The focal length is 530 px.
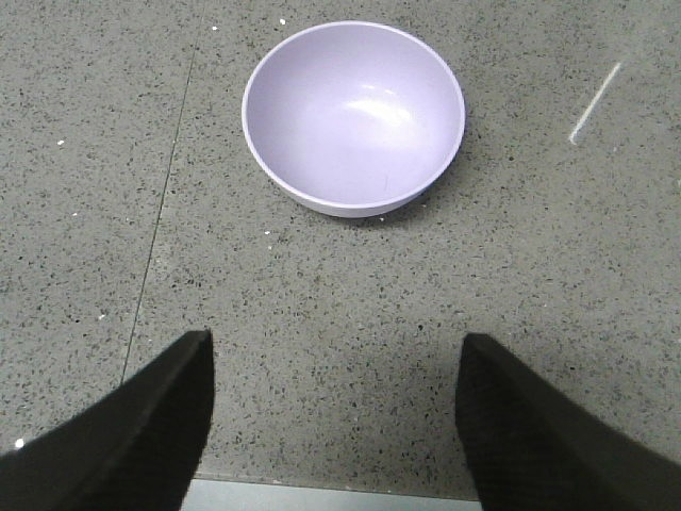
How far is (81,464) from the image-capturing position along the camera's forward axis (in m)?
0.067

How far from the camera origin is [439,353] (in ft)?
1.038

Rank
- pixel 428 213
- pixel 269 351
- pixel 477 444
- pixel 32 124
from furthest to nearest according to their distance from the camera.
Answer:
1. pixel 32 124
2. pixel 428 213
3. pixel 269 351
4. pixel 477 444

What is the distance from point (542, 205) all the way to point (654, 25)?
0.195 m

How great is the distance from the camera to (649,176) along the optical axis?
1.197 ft

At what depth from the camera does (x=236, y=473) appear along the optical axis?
11.49 inches

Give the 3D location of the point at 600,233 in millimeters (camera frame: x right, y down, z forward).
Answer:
(170, -3, 347)

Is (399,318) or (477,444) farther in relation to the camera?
(399,318)

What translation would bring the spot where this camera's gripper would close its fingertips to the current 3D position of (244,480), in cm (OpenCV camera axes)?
(-5.3, 10.2, 17.0)

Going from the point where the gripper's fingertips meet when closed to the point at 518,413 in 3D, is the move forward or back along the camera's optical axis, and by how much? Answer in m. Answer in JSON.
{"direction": "back", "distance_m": 0.032}

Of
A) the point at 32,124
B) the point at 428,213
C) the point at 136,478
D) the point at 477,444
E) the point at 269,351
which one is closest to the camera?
the point at 136,478

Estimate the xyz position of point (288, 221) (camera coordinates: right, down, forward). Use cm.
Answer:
(-3.4, -1.1, 34.8)

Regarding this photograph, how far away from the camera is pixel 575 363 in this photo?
0.315 meters

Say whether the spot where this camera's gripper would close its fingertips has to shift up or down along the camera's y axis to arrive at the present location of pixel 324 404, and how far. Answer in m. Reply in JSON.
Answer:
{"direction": "down", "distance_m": 0.065}

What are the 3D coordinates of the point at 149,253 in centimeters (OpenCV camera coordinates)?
(-12.2, 1.0, 34.0)

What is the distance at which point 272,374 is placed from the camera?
0.311 m

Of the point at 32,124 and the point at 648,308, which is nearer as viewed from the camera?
the point at 648,308

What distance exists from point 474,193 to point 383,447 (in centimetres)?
17.3

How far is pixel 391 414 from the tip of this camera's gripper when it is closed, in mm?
198

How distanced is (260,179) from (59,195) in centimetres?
13.4

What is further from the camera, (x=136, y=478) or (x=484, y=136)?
(x=484, y=136)

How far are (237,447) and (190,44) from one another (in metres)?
0.293

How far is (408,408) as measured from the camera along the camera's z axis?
0.305 metres

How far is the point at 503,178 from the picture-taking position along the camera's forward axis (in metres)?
0.362

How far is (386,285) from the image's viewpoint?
332 mm

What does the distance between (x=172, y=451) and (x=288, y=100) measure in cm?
28.9

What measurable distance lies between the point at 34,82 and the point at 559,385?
41.4 centimetres
